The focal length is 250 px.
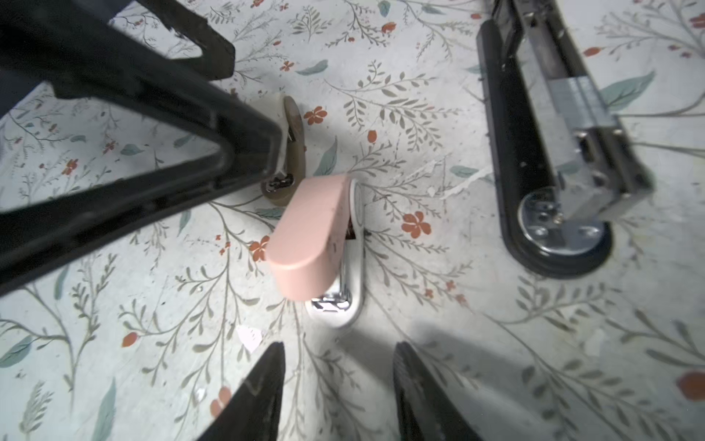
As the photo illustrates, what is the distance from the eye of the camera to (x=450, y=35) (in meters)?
0.175

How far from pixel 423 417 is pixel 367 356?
0.042m

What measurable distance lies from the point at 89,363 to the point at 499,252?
23.2cm

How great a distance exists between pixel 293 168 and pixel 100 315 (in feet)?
0.500

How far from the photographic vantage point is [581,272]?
9.4 cm

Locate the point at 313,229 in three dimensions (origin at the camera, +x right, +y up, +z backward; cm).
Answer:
(-0.9, -0.5, -8.5)

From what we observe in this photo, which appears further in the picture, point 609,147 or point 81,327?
point 81,327

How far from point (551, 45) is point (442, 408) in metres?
0.146

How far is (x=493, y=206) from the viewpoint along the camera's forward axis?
0.120m

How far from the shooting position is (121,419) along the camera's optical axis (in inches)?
5.00

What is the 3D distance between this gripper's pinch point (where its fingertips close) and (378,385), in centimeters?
2.6

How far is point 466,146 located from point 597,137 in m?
0.054

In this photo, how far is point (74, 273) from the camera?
7.09 inches

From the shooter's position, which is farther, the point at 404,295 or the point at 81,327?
the point at 81,327

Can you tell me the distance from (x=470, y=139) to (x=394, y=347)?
110mm

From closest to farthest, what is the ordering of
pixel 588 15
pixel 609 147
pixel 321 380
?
pixel 609 147
pixel 321 380
pixel 588 15

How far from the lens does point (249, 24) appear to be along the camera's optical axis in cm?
26.1

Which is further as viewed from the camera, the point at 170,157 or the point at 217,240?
the point at 170,157

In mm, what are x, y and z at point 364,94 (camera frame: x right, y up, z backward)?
(18, 79, -174)

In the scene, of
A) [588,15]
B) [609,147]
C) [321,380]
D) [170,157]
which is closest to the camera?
[609,147]

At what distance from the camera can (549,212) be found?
0.336 ft

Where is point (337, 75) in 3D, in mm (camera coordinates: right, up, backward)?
(-1, 100, -190)

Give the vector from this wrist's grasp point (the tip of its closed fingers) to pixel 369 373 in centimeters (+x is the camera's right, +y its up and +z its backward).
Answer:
(1.4, -1.3, -1.2)

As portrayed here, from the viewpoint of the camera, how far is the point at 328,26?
0.220 metres

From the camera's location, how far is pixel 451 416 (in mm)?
61

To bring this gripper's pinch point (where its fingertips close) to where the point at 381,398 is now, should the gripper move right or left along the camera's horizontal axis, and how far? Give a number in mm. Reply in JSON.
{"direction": "right", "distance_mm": 18}

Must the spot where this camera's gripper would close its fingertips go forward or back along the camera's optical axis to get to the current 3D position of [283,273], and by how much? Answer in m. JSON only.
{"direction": "back", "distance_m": 0.018}
